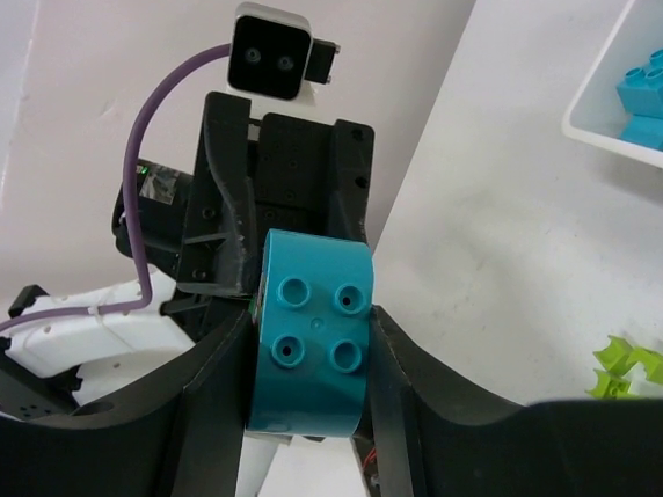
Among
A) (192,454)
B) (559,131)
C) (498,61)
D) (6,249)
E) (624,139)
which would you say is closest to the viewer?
(192,454)

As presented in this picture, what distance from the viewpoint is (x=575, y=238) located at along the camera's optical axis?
33.4cm

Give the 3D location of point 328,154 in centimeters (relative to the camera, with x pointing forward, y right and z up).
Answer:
(24.6, -0.2, 5.0)

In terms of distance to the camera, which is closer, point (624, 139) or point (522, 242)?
point (624, 139)

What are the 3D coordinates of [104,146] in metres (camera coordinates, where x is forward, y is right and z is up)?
(0.683, -0.340, 0.153)

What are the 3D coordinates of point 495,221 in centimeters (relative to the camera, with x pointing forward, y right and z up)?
(43.6, 15.6, 2.5)

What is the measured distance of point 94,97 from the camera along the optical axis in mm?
659

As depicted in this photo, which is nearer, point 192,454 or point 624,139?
point 192,454

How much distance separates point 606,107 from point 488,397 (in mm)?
274

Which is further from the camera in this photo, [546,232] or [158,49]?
[158,49]

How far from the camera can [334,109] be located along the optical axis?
719mm

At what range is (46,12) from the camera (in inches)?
24.27

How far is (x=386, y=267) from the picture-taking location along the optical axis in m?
0.657

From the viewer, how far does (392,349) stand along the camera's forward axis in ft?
0.335

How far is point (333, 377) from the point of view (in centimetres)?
12.5

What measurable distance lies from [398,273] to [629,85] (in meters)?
0.385

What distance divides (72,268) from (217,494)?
760 mm

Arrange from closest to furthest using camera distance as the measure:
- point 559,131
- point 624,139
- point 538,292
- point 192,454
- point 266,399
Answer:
1. point 192,454
2. point 266,399
3. point 624,139
4. point 538,292
5. point 559,131

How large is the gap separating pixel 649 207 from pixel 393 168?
0.501 metres

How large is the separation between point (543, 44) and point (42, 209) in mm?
711

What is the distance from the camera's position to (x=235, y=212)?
177 mm

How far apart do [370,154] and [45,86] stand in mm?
617

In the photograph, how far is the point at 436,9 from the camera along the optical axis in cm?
69.3
